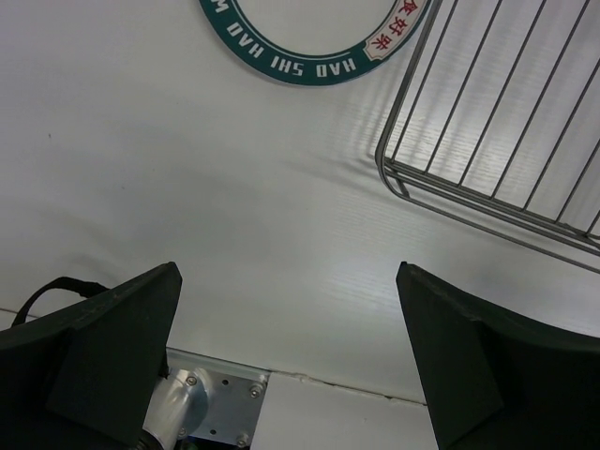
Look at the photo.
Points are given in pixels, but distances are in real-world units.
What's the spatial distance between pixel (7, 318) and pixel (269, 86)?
32.4 cm.
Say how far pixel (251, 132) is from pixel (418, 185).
14.9 cm.
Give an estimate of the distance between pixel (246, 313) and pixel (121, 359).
24.8 cm.
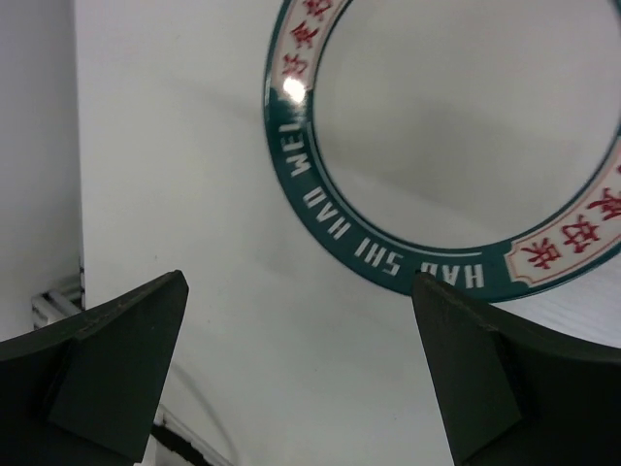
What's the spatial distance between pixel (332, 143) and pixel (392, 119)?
3.5 cm.
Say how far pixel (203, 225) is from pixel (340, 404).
16.0 cm.
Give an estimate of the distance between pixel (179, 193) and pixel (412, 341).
19.4 cm.
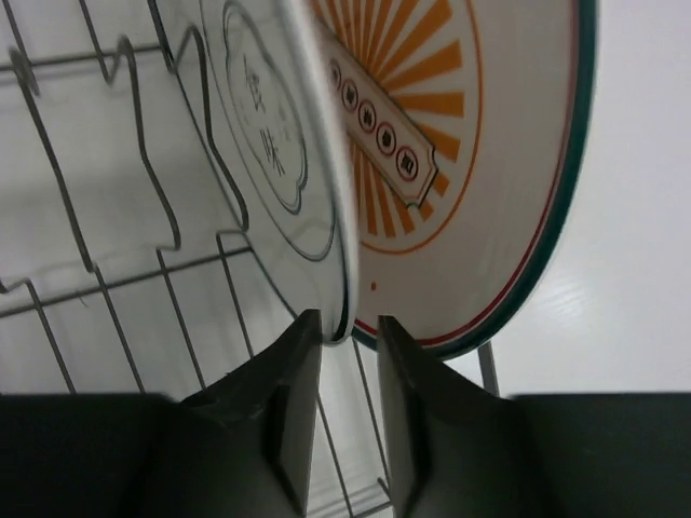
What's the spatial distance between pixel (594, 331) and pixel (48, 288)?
37.9 cm.
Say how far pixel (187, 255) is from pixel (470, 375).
21.2 cm.
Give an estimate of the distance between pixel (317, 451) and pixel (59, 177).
22.4 cm.
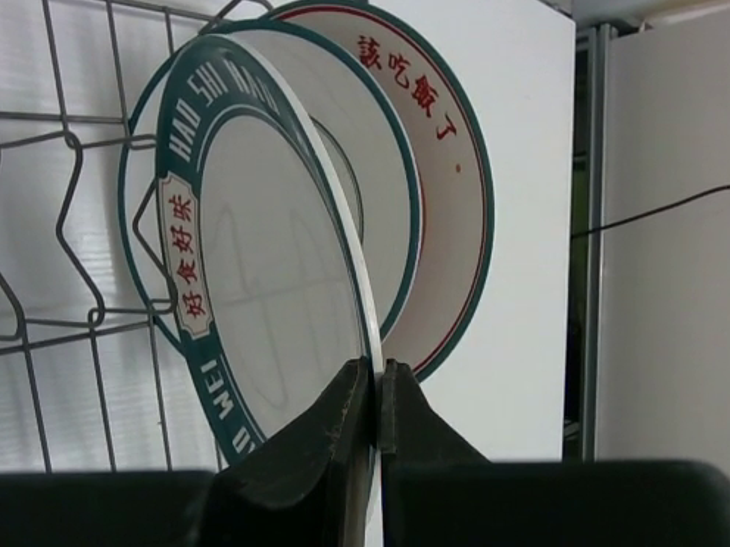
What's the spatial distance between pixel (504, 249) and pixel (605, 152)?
39.8 cm.
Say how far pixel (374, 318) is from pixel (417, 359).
10.9 cm.
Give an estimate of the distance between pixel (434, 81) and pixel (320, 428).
19.1 cm.
